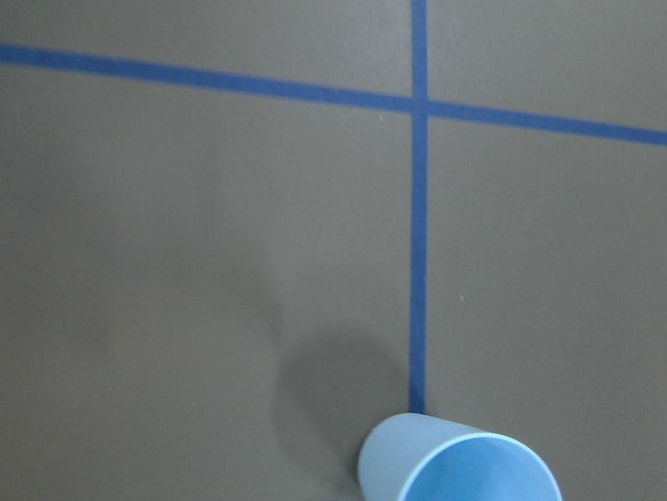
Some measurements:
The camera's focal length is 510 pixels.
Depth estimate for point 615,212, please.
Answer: 31.9 cm
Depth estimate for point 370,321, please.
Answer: 28.0 cm
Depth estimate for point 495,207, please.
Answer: 30.1 cm
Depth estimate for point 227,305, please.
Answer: 26.4 cm
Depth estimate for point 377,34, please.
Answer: 29.3 cm
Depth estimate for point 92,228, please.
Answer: 25.2 cm
